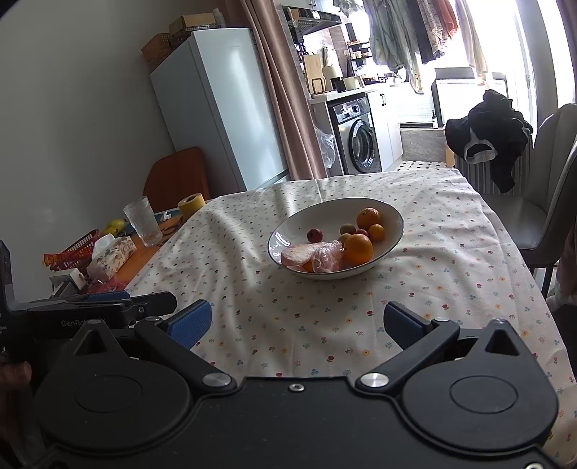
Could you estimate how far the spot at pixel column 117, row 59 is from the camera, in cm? about 102.7 centimeters
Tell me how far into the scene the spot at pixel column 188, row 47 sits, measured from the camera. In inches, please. about 37.0 inches
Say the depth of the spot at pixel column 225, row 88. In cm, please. about 108.9 centimeters
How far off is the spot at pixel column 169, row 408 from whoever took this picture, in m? about 0.043 meters
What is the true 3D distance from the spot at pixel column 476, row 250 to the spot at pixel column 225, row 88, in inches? about 47.3 inches
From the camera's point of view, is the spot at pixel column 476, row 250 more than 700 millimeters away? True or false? false
